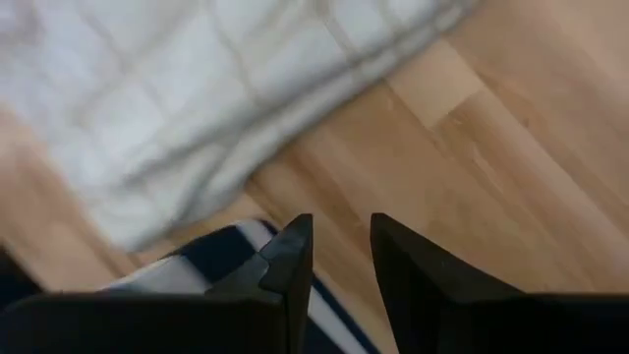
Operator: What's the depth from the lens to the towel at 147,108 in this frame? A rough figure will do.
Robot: Approx. 10 inches.
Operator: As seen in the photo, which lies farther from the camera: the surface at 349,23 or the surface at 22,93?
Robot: The surface at 22,93.
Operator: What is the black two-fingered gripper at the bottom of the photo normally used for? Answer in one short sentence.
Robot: It is used to grasp and hold objects.
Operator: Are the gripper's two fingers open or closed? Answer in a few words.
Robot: Open, with a gap between them.
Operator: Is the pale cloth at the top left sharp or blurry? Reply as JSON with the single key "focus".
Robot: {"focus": "blurry"}
